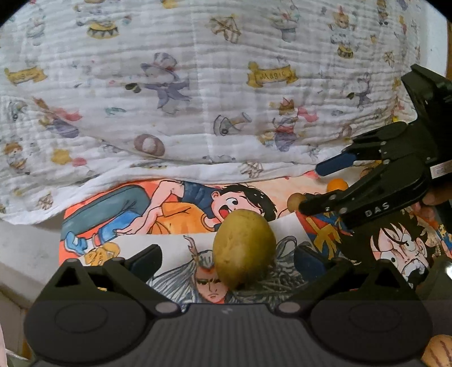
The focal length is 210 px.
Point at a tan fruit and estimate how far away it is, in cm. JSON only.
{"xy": [245, 241], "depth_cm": 15.7}
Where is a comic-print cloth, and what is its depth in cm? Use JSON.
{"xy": [231, 91], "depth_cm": 21.7}
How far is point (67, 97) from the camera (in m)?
0.169
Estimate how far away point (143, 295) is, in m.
0.066
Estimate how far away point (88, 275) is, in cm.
7.1
